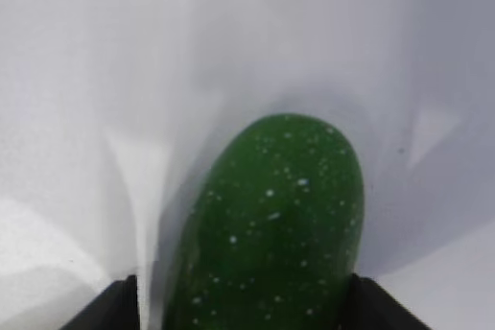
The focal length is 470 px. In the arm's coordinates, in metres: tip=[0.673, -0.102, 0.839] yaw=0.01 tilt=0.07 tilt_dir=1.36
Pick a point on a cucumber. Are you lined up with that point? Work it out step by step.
Cucumber: at (261, 298)
Going straight down, the gripper lands at: (239, 311)
Error right in the image ≈ 0.003 m
Error up in the image ≈ 0.016 m
Image right, in the arm's axes = (cos(yaw), sin(yaw)) = (cos(0.01), sin(0.01)) = (1.000, 0.010)
Image up, in the arm's axes = (-sin(yaw), cos(yaw)) = (-0.010, 1.000)
Move = error right × image right + error up × image up = 0.003 × (1.000, 0.010) + 0.016 × (-0.010, 1.000) = (0.003, 0.016) m
New position = tip + move = (0.673, -0.102) + (0.003, 0.016) = (0.676, -0.086) m
Distance to move = √(0.003² + 0.016²) = 0.016 m
Lined up (within 0.02 m)? 0.016 < 0.02, so yes
